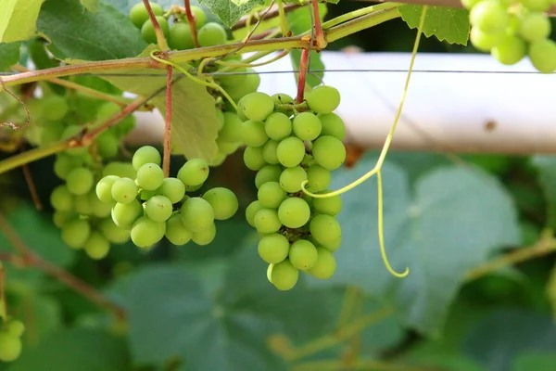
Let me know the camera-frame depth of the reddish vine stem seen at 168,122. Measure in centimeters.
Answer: 59.6 centimeters
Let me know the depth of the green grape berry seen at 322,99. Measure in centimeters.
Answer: 58.6 centimeters
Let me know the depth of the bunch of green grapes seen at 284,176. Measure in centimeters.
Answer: 58.4 centimeters
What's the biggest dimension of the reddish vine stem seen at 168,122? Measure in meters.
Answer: 0.058 meters
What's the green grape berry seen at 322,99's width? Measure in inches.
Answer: 0.7 inches
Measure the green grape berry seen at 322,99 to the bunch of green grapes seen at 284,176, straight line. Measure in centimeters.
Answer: 4.4 centimeters
